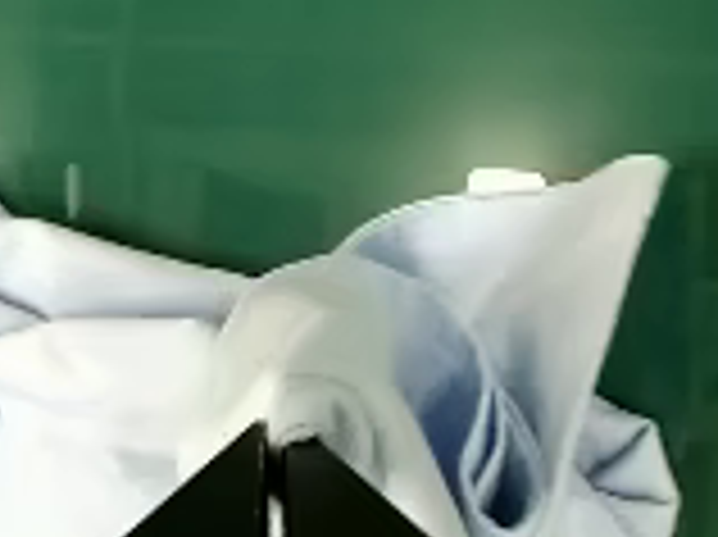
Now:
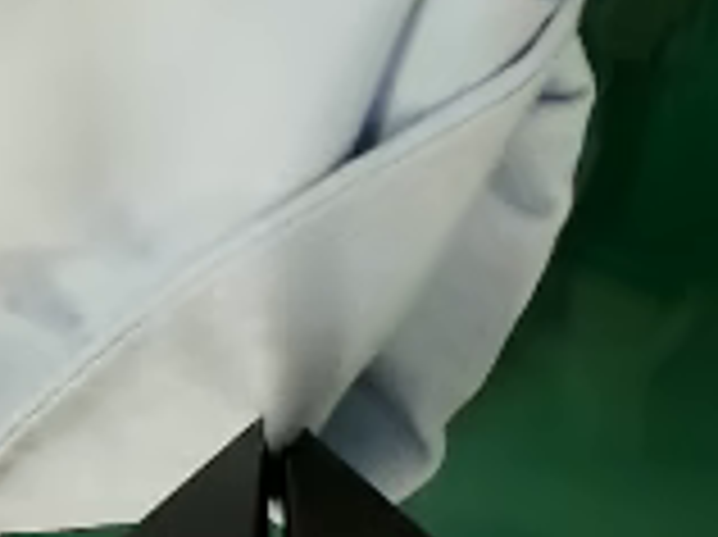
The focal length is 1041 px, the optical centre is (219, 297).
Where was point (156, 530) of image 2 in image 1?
on the gripper
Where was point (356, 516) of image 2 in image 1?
on the gripper
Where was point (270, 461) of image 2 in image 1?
on the gripper
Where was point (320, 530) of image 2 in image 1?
on the gripper
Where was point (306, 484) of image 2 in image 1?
on the gripper
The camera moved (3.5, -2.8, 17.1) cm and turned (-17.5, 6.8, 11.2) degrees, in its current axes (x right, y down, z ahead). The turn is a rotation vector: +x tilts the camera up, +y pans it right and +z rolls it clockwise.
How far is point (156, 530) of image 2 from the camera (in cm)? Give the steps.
Same point in image 1: it moves with the camera, so can't triangulate
Depth by eye ≈ 12.2 cm
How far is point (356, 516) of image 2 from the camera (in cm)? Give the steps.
Same point in image 1: it moves with the camera, so can't triangulate
Depth by eye ≈ 12.7 cm
